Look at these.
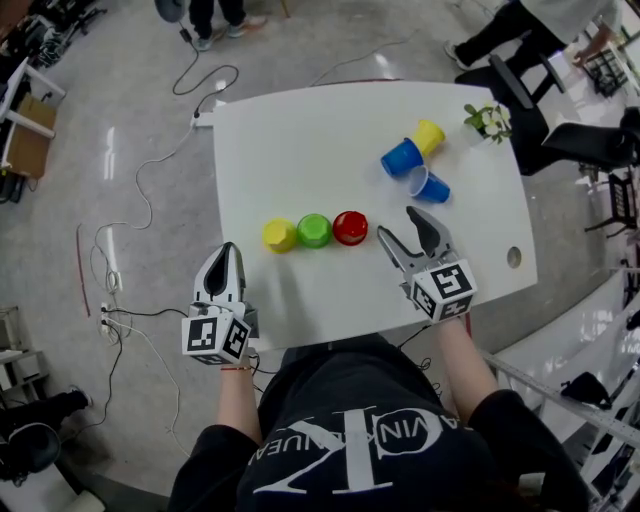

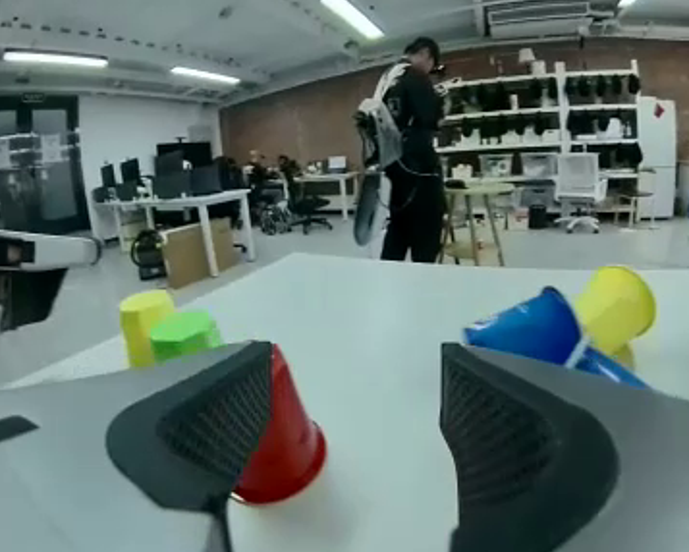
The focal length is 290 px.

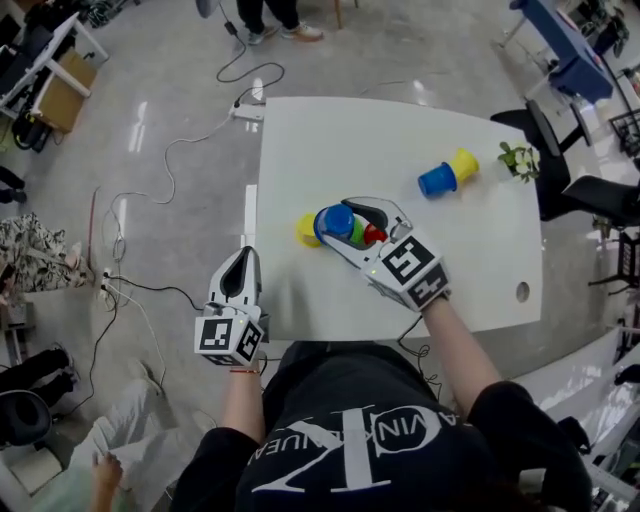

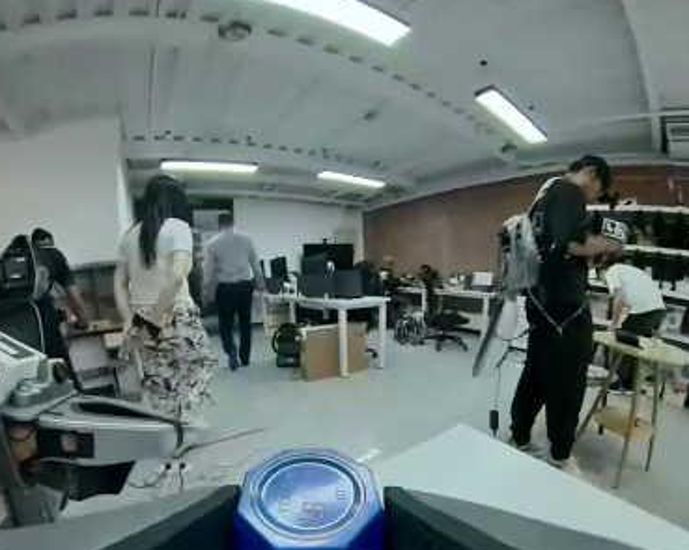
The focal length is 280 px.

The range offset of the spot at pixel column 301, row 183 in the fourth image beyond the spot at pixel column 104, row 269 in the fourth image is 2.96m.
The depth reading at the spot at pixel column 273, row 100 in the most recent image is 2.82m.
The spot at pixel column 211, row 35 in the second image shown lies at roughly 2.79m from the camera.
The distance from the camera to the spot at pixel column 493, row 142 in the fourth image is 3.64m.
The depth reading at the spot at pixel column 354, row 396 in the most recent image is 2.18m.
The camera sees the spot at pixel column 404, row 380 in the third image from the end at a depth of 0.26m.
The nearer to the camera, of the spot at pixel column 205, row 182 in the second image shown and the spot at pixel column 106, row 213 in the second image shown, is the spot at pixel column 205, row 182 in the second image shown.
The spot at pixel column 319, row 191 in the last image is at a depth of 5.62m.
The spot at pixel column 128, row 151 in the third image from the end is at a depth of 4.15m.
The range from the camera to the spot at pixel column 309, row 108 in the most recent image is 3.09m.
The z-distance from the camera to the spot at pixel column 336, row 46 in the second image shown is 3.25m.
